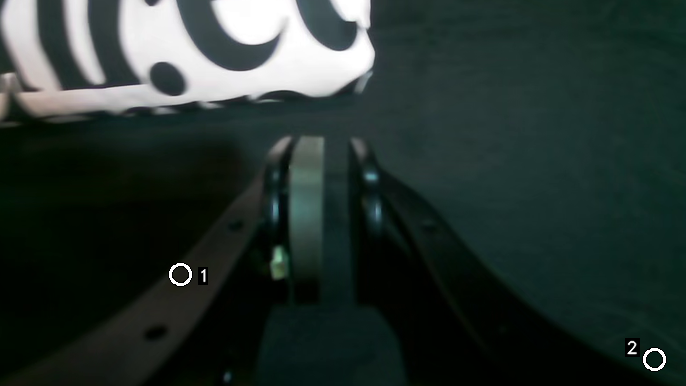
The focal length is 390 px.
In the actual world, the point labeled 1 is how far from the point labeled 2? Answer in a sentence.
The vector from the point labeled 1 to the point labeled 2 has a length of 28.6 centimetres.
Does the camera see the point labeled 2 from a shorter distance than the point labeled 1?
no
